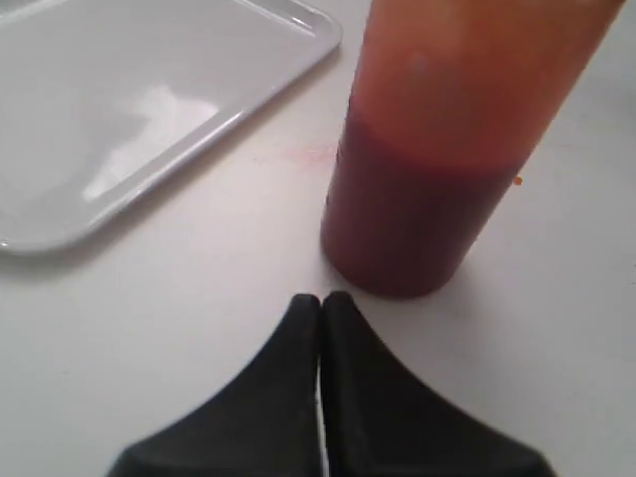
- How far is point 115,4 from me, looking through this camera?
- It's about 34.8 centimetres away.
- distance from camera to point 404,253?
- Close to 20.4 centimetres.
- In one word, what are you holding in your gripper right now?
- Nothing
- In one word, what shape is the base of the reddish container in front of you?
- Round
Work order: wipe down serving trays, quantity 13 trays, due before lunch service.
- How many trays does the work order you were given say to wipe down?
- 13 trays
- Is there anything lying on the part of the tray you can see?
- No, the visible part of the tray is empty.
